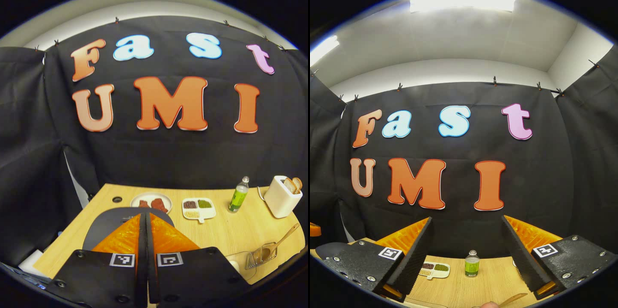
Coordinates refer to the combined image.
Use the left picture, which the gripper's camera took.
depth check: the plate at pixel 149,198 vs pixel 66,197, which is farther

The farther one is pixel 66,197.

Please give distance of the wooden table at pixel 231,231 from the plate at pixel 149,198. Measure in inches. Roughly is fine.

It comes to 18 inches.

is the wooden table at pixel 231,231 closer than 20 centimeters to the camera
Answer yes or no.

No

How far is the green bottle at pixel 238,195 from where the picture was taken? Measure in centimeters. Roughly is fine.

50 centimeters from the camera.

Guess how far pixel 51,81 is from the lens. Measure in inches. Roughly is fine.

It's about 27 inches away.

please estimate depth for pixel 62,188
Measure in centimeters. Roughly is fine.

93 centimeters from the camera.

